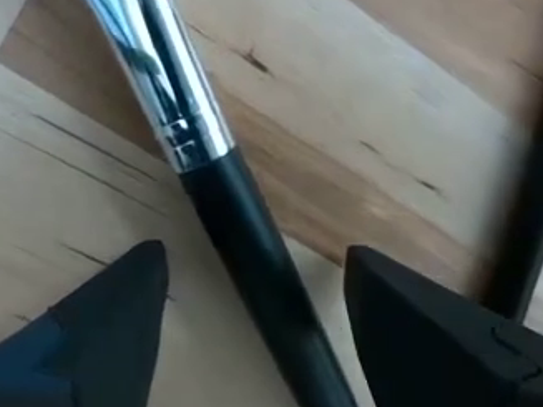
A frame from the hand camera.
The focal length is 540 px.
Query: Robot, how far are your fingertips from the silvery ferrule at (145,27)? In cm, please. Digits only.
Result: 5.4
